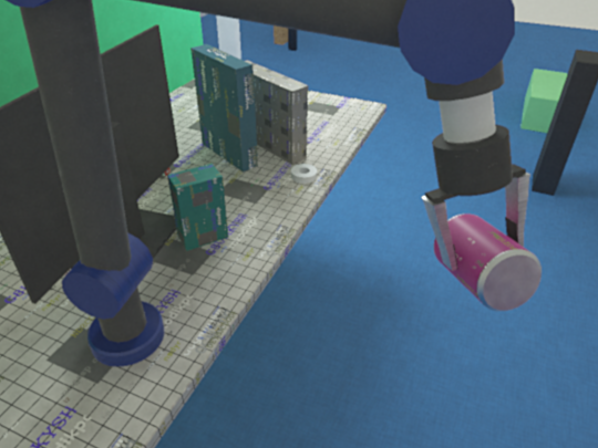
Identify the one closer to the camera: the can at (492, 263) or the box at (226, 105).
The can, it seems.
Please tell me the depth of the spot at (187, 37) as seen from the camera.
I'd say 175.0 cm.
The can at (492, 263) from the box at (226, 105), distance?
Around 90.0 cm, point to point.
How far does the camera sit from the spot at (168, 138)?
Maybe 116.4 cm.
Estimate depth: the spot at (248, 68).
Roughly 116.2 cm.
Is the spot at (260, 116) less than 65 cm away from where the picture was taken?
no
